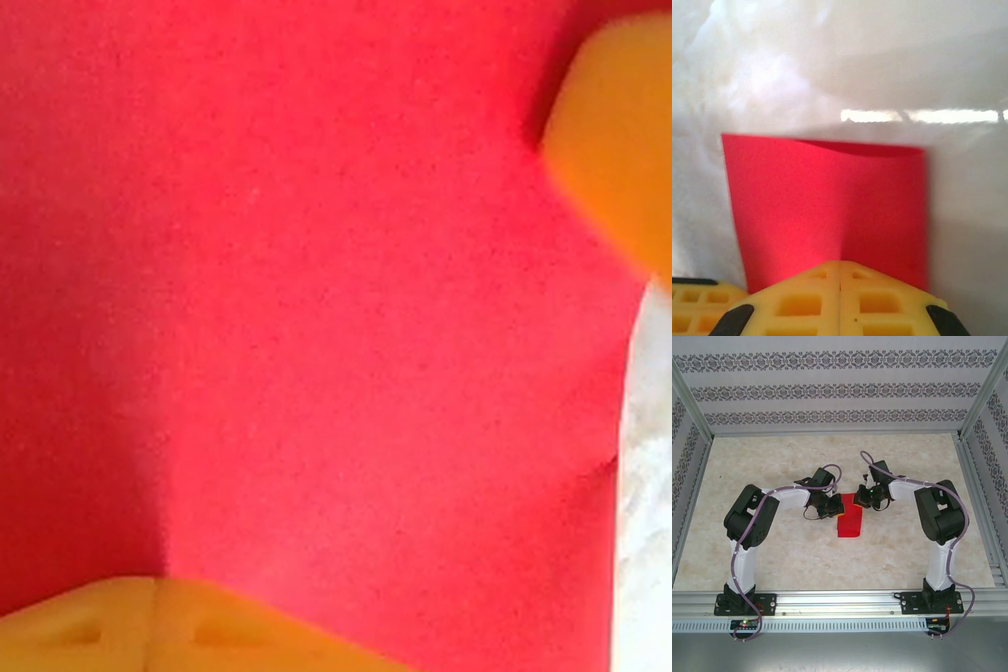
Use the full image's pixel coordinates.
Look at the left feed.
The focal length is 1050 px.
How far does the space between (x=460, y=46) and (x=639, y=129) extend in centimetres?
1.4

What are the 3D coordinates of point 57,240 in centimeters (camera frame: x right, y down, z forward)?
(-1.7, -0.6, 6.3)

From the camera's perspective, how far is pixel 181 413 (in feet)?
0.26

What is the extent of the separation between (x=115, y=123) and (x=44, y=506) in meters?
0.03

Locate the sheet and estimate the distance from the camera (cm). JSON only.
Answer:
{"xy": [285, 136], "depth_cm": 7.3}

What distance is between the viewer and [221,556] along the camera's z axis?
0.290ft

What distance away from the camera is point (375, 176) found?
3.21 inches

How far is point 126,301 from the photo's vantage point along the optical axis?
6.9 centimetres

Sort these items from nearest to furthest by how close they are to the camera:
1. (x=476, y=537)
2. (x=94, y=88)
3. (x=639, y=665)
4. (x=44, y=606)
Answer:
(x=94, y=88) < (x=44, y=606) < (x=476, y=537) < (x=639, y=665)

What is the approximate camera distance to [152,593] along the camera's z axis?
85 millimetres

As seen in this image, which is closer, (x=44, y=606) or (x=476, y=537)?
(x=44, y=606)

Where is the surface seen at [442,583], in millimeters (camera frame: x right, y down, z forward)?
(11, 26, 116)

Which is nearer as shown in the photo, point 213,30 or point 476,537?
point 213,30

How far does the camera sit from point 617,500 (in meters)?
0.14

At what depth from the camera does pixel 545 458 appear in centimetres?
12.0

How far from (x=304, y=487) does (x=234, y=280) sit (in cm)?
2.4

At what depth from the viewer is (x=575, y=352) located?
115mm
